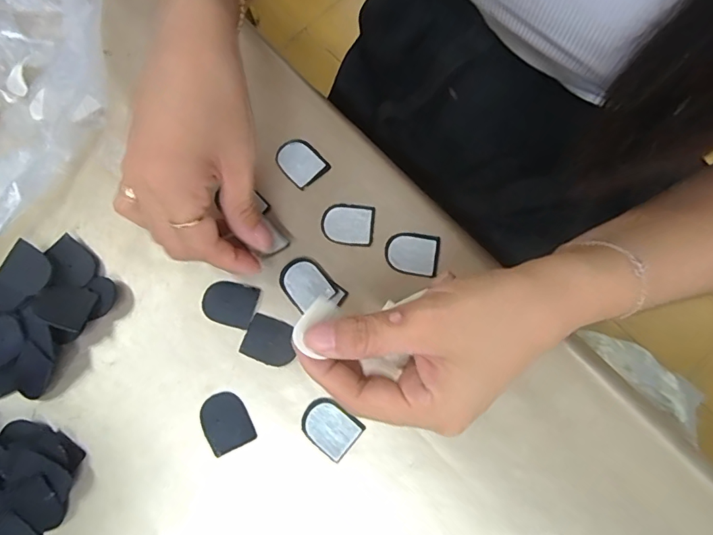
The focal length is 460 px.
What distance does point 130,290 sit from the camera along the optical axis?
0.290 meters

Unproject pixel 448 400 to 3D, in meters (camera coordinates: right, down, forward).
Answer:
(0.039, 0.056, 0.195)

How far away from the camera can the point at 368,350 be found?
0.203 metres

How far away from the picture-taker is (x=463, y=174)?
0.410 meters

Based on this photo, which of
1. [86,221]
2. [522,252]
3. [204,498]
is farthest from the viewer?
[522,252]

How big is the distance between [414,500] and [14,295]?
276 mm

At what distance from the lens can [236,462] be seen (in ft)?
0.888

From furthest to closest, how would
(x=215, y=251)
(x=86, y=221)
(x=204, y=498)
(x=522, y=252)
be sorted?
1. (x=522, y=252)
2. (x=86, y=221)
3. (x=204, y=498)
4. (x=215, y=251)

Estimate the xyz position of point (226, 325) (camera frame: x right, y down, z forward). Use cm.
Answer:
(-8.3, 3.6, 28.7)

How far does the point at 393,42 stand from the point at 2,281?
0.357 meters

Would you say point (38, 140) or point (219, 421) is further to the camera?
point (38, 140)

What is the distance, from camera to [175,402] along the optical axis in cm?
27.8

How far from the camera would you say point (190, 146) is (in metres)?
0.216

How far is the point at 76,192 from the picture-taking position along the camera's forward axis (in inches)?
11.93

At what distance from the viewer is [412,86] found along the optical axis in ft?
1.310

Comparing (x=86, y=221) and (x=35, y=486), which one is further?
(x=86, y=221)

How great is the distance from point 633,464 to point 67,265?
0.366 m

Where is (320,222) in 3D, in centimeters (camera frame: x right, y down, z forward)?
(-2.4, -3.0, 30.5)

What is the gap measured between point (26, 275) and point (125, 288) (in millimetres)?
60

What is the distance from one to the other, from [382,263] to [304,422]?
0.110 meters

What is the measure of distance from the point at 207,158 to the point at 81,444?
0.627 feet

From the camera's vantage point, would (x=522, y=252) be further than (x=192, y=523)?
Yes

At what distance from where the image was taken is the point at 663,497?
27.6cm
